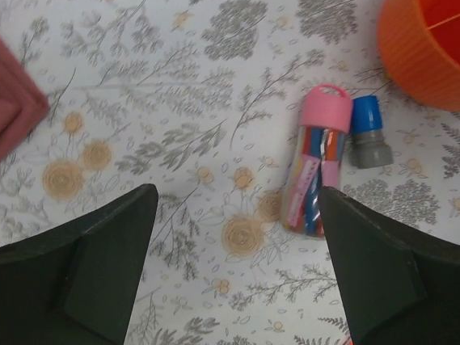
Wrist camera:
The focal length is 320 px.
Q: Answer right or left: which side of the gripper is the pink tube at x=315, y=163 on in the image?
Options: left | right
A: right
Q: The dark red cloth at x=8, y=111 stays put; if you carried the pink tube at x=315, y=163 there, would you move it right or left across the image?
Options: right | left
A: left
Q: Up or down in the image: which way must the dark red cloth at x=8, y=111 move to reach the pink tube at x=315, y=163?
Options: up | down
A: down
